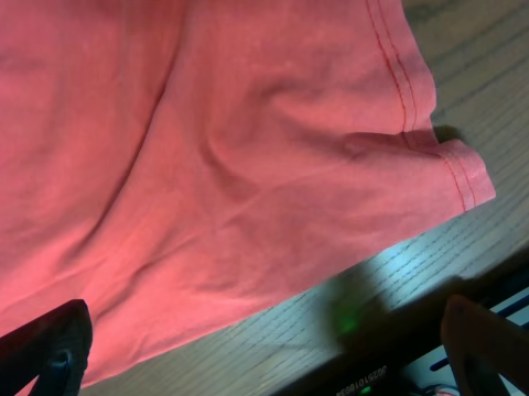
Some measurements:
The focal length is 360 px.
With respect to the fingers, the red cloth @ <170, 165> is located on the left.
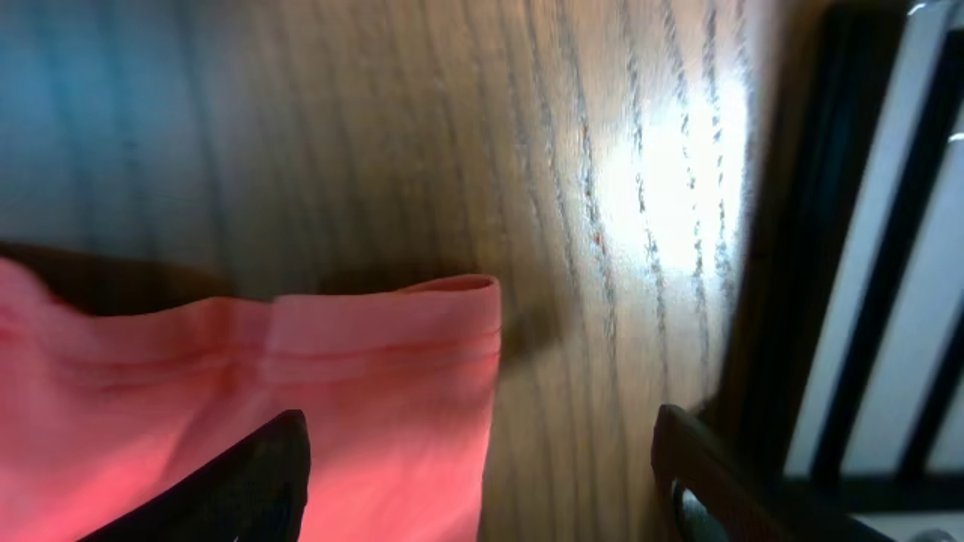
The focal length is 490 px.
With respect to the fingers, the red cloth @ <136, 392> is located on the left.
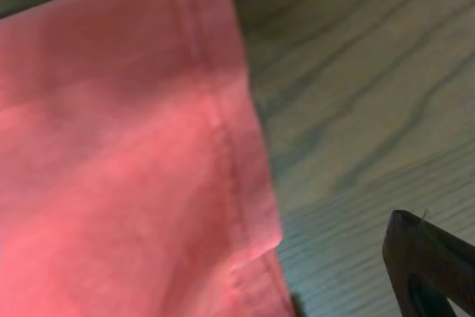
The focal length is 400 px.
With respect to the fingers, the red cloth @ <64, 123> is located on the left.
